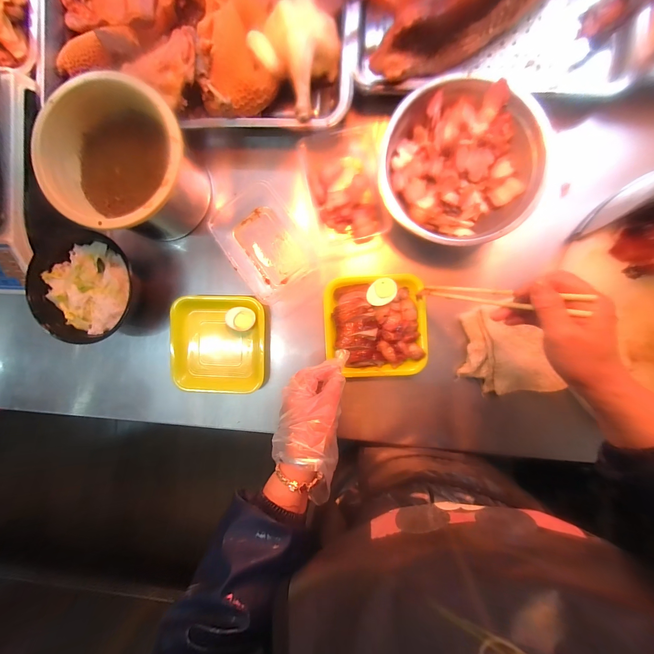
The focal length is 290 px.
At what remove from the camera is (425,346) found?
1.467 feet

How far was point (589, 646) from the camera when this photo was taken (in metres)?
0.123

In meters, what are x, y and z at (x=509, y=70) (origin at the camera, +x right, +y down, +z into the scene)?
(0.264, -0.372, 0.422)

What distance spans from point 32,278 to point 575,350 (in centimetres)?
70.3

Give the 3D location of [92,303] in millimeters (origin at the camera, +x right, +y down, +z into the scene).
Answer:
(-374, -38, 465)

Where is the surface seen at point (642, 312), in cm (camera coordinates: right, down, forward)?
(45.9, -2.1, 42.4)

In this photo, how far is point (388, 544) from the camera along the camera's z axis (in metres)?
0.205

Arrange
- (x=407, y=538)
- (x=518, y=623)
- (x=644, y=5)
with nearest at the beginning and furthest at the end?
(x=518, y=623) < (x=407, y=538) < (x=644, y=5)

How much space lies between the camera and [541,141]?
386mm

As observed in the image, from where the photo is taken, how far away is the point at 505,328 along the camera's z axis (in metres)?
0.418

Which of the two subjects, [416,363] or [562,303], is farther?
[416,363]

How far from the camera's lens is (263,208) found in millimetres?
477

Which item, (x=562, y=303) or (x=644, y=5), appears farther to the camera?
(x=644, y=5)

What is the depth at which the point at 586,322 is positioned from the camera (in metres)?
0.245

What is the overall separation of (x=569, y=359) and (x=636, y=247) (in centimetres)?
26.6

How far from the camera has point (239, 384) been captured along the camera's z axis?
504 millimetres

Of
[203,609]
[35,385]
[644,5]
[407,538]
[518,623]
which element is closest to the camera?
[518,623]

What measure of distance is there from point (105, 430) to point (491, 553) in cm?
185.9

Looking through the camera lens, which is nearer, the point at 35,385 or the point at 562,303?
the point at 562,303

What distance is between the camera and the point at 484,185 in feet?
1.437

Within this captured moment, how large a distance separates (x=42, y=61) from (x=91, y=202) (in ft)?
0.902

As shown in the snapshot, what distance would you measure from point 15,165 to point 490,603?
746 mm

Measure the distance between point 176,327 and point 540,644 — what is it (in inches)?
20.11
